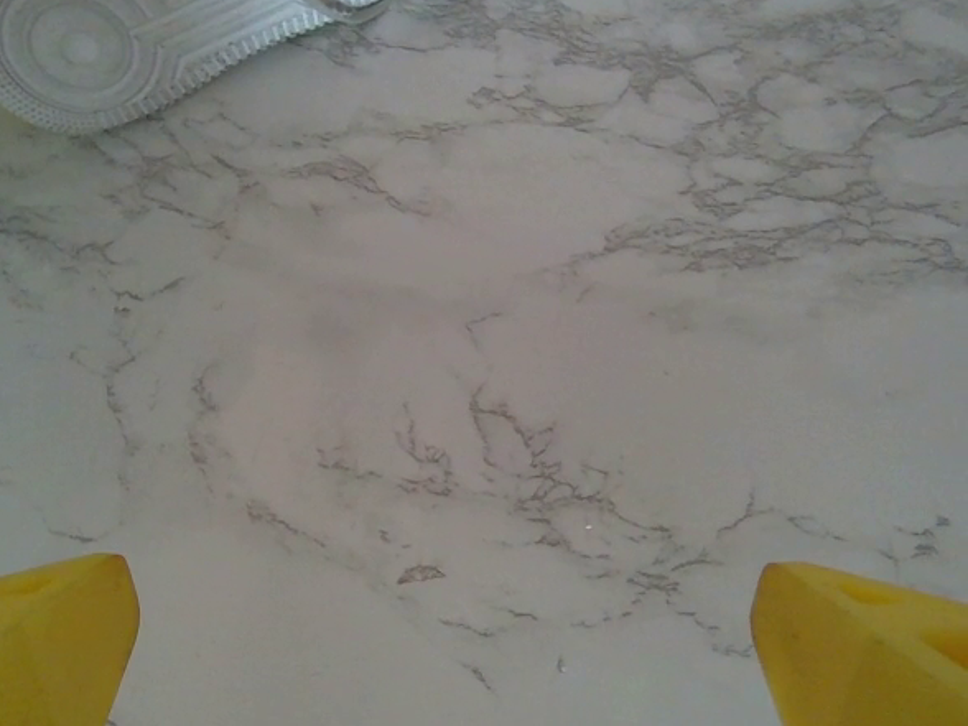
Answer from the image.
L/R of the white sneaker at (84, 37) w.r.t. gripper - Left.
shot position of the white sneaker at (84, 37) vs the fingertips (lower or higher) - Higher.
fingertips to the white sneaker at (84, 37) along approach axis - 20.9 centimeters.
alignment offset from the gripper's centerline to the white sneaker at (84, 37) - 14.4 centimeters to the left, then 7.6 centimeters up.
